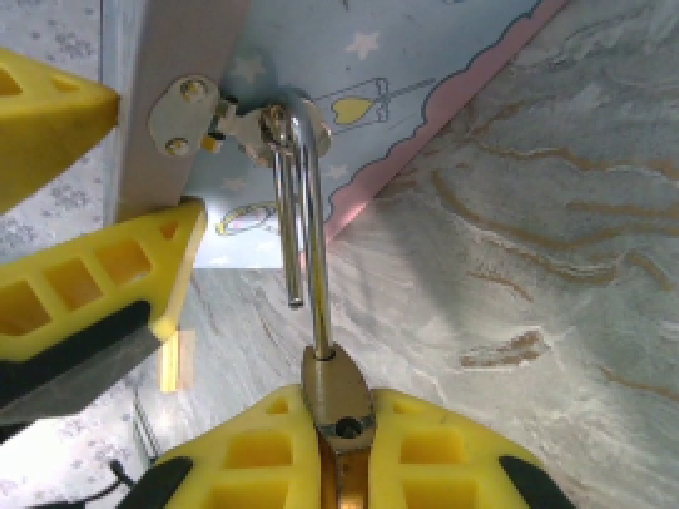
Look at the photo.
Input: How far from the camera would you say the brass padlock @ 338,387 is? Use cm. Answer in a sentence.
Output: That's 8.4 cm.
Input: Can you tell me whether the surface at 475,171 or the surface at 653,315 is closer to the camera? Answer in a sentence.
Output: The surface at 653,315 is nearer the lens.
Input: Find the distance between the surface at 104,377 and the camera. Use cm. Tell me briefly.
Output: About 8.5 cm.
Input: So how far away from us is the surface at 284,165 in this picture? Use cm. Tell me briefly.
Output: 9.1 cm, roughly.
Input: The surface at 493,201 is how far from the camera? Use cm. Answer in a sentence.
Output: That's 9.8 cm.
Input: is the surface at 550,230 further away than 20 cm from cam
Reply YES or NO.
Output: NO
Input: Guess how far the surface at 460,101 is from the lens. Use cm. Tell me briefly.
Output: Estimated at 10.4 cm.
